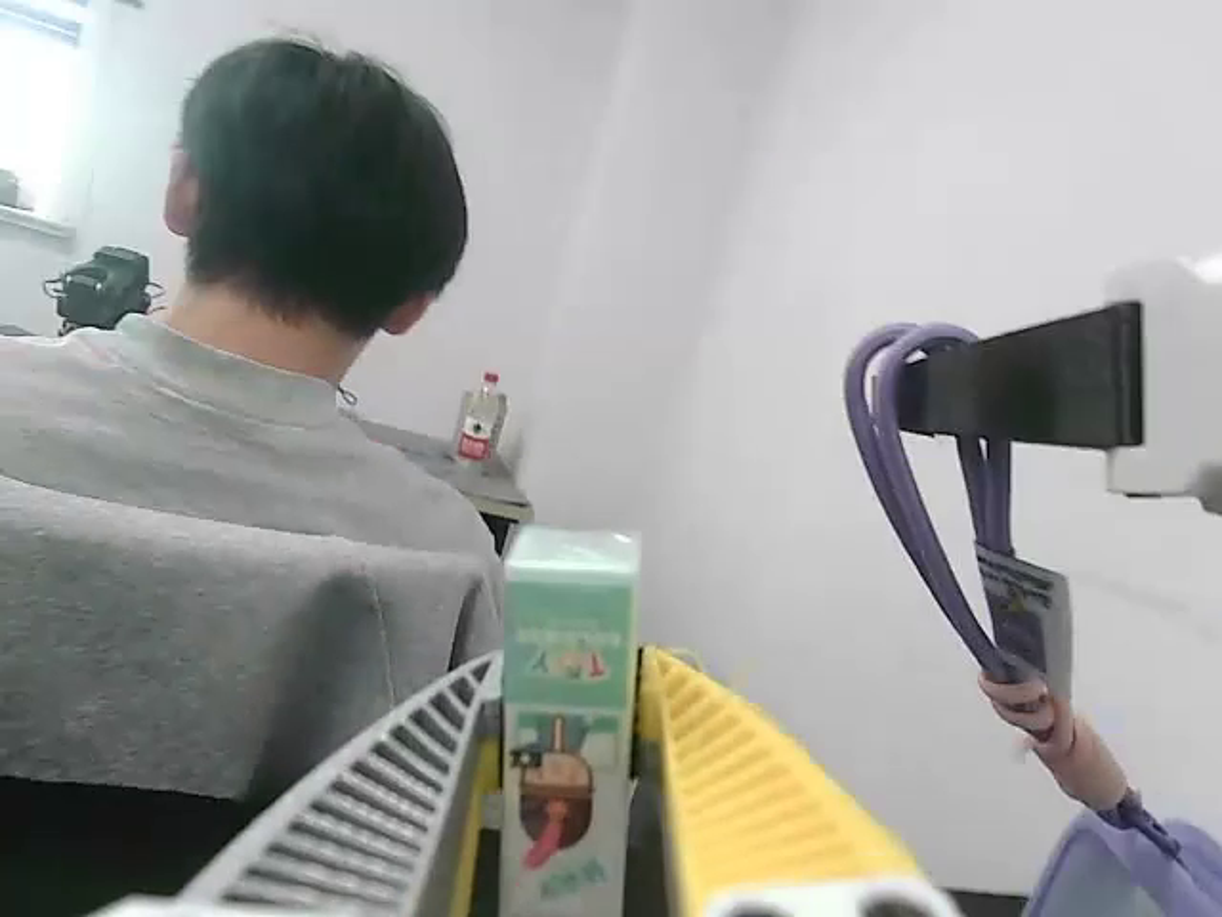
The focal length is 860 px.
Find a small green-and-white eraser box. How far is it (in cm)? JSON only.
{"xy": [569, 593], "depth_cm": 11.4}
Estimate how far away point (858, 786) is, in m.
1.061
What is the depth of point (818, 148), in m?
1.607
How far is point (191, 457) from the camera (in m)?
0.514
